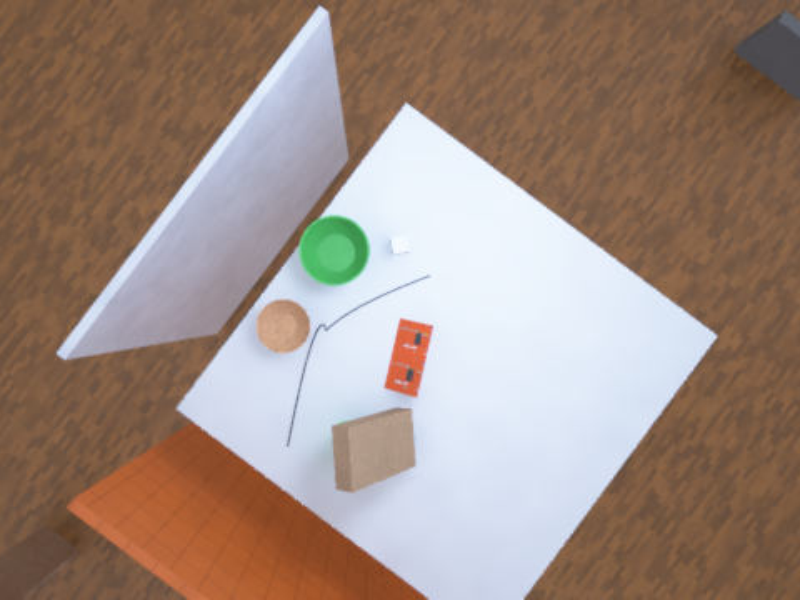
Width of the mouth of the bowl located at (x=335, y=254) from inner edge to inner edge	12.9 cm
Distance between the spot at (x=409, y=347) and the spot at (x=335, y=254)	24.0 cm
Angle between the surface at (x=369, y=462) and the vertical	41°
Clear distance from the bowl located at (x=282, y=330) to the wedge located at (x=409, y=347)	17.3 cm
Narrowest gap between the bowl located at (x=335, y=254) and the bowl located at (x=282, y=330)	5.9 cm
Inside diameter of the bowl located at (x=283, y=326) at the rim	10.3 cm
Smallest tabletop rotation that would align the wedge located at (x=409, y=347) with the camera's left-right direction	77°
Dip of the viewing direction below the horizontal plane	87°
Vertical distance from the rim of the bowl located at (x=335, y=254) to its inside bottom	5.2 cm
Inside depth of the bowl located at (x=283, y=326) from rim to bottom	3.3 cm
